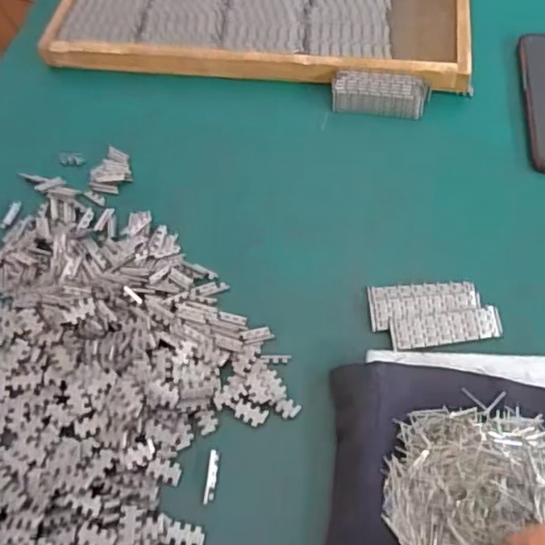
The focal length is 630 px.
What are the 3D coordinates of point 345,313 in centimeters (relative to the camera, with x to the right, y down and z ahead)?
(5.5, 2.8, 46.7)

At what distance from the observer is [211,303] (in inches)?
18.76

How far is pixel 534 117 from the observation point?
0.52 m

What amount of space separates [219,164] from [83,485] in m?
0.26

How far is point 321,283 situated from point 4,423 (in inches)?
9.13

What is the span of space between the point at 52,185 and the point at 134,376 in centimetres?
19.4

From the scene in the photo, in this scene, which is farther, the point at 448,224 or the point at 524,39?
the point at 524,39

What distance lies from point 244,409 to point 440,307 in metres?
0.15

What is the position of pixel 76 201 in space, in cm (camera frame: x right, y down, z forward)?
(-15.7, -6.0, 52.9)

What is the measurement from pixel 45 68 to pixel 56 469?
37.6 centimetres

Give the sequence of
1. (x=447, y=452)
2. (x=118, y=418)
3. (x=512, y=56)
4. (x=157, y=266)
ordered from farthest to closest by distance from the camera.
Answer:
(x=512, y=56), (x=157, y=266), (x=118, y=418), (x=447, y=452)

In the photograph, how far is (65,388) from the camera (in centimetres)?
44.5

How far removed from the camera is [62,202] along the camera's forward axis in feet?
1.74

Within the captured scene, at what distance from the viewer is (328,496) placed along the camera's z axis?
40.8cm

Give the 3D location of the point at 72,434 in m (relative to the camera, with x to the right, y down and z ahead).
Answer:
(-0.126, 0.101, 0.433)

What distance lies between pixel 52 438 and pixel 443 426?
0.25 m

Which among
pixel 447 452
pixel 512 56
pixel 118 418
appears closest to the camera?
pixel 447 452

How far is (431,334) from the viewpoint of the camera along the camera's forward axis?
1.471ft

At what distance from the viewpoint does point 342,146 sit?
54.1cm

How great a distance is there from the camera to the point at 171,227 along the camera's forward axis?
513 millimetres

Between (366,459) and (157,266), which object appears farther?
(157,266)

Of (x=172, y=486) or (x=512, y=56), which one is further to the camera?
(x=512, y=56)

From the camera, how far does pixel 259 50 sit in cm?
56.9
